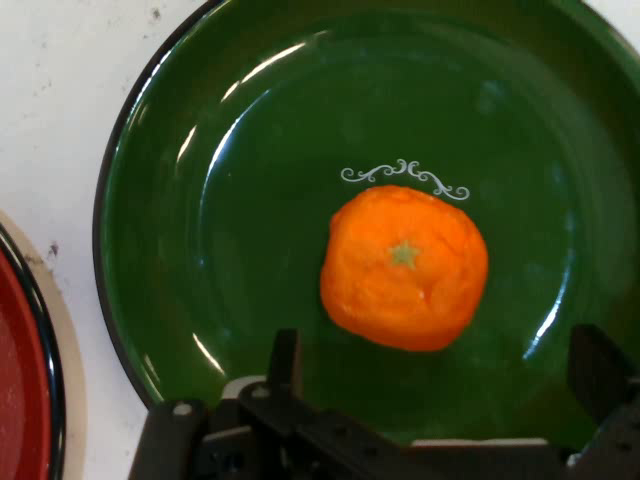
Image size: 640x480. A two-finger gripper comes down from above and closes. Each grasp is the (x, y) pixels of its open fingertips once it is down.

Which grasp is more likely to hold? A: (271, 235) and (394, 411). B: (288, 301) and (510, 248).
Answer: B

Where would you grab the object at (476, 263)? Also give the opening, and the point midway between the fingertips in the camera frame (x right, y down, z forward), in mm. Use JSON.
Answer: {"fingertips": [[307, 221], [494, 325]], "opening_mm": 82, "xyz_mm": [30, 13, 236]}

